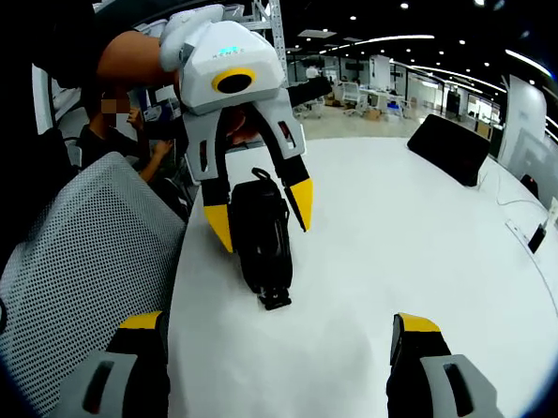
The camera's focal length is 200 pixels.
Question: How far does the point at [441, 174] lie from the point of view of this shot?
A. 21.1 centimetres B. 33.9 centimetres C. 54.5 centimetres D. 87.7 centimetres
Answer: B

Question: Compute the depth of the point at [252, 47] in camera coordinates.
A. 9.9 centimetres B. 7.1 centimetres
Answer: A

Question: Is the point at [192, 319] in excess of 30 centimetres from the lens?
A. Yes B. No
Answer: B

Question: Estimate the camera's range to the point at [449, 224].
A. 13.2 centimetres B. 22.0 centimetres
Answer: B

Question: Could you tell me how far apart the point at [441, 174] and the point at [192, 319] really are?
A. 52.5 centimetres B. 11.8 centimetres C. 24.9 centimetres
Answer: A

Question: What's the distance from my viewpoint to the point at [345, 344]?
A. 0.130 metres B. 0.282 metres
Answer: A

